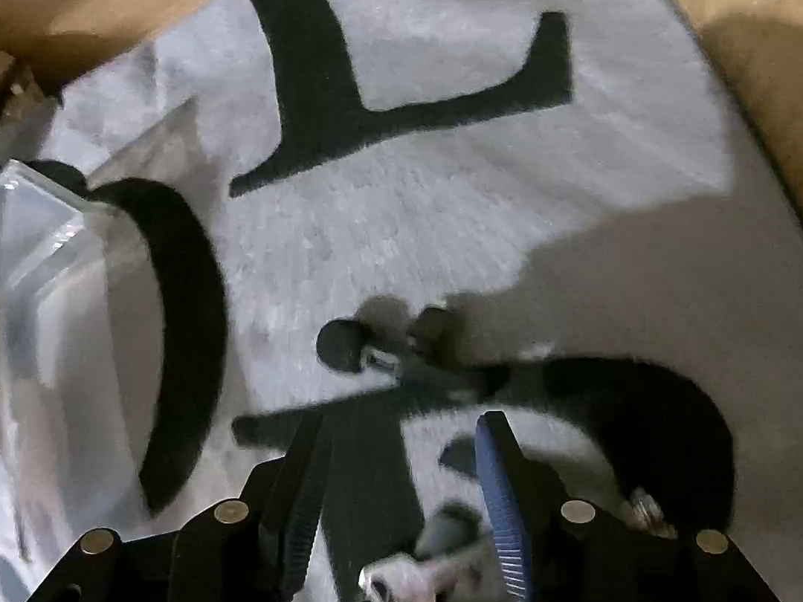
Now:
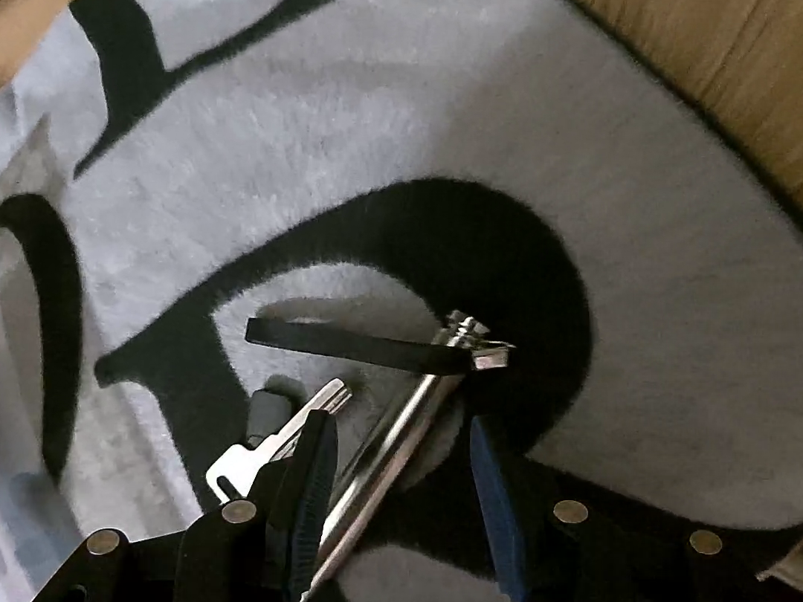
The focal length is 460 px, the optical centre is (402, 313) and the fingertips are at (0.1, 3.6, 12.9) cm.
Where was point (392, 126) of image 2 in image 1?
[620, 288]
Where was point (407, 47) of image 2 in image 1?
[641, 192]
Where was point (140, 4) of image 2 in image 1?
[334, 10]
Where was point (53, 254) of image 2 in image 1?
[189, 267]
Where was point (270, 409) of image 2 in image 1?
[445, 530]
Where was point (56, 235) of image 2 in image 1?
[197, 251]
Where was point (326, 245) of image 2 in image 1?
[540, 396]
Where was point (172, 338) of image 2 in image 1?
[345, 430]
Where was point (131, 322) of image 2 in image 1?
[292, 393]
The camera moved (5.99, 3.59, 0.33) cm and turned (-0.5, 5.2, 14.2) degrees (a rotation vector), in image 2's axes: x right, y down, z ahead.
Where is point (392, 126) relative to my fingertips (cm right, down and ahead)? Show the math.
Match in image 1: (620, 288)
Lens distortion: too large to triangulate
Depth by eye ≈ 14.3 cm
Right of the camera ≈ -0.3 cm
Down from the camera ≈ -6.2 cm
Offset = (right, down, depth) − fingertips = (-0.3, -6.2, 14.3) − (0.1, 3.6, 12.9) = (-0.4, -9.8, 1.4) cm
Between the fingers? no
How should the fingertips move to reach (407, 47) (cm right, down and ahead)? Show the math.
Match in image 1: (641, 192)
Lens distortion: too large to triangulate
Depth by eye ≈ 14.7 cm
Right of the camera ≈ 0.2 cm
Down from the camera ≈ -9.7 cm
Offset = (right, down, depth) − fingertips = (0.2, -9.7, 14.7) − (0.1, 3.6, 12.9) = (0.1, -13.3, 1.8) cm
Between the fingers? no
